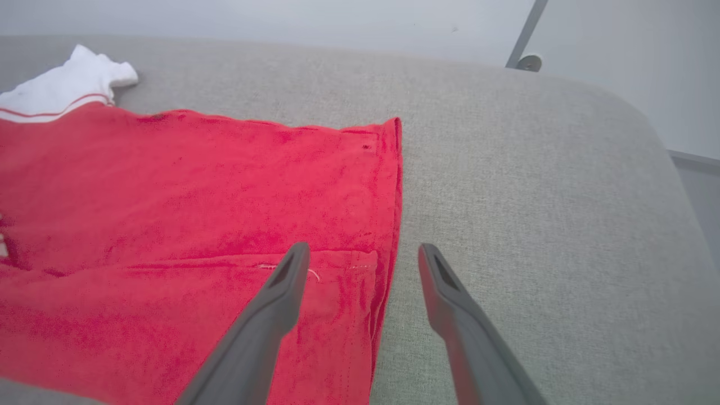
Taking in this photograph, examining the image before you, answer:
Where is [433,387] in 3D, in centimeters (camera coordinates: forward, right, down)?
(16.1, 4.4, 10.8)

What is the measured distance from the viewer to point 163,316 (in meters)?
0.17

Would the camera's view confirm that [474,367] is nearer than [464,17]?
Yes

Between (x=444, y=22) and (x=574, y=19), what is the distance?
0.785 feet

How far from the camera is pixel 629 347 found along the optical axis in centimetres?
17.2

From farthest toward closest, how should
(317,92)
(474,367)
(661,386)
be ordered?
(317,92), (661,386), (474,367)

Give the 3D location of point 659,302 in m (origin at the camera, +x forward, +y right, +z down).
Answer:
(0.188, 0.213, 0.071)

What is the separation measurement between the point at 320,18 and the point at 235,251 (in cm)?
41.6

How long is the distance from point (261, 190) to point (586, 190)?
0.27 m

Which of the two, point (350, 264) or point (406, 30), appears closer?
point (350, 264)

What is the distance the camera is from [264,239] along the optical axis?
0.647ft

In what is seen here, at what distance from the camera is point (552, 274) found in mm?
195

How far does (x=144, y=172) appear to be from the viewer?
0.743 ft

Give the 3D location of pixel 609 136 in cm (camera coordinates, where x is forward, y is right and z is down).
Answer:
(27.7, 25.5, -6.7)

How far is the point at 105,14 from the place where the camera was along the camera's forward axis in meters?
0.48

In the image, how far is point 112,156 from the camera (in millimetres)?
234

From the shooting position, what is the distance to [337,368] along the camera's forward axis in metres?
0.16

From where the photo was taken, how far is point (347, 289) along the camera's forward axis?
18.0 cm

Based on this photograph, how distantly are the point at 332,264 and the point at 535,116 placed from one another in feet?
0.84

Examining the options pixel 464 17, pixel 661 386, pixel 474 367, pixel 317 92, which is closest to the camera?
pixel 474 367

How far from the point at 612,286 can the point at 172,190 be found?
33.4 centimetres

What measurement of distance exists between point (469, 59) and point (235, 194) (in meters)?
0.45

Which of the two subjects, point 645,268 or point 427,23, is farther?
point 427,23
